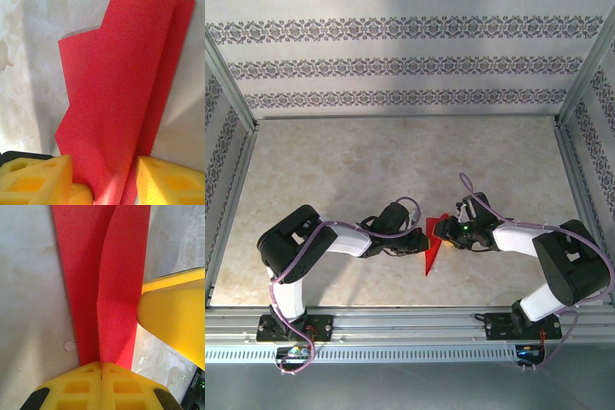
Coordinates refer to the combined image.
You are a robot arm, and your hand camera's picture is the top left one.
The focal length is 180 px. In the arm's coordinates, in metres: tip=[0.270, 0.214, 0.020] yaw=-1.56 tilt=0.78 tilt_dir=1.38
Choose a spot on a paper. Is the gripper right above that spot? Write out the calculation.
Paper: pixel (118, 97)
Going straight down, the gripper lands at: (109, 161)
Offset right in the picture: about 0.003 m
Offset up in the picture: about 0.035 m
Picture right, in the arm's axes = (cos(yaw), sin(yaw)) = (cos(-1.56), sin(-1.56)) = (0.011, -1.000)
Picture up, in the arm's axes = (-sin(yaw), cos(yaw)) = (1.000, 0.011)
Move = offset right * picture right + offset up * picture up = 0.003 * (0.011, -1.000) + 0.035 * (1.000, 0.011) = (0.035, -0.003) m
Goal = tip + move = (0.270, 0.214) + (0.035, -0.003) = (0.305, 0.211) m
Length of the move = sqrt(0.035^2 + (-0.003)^2) = 0.035 m
Lined up (within 0.02 m)? 0.035 >= 0.02, so no
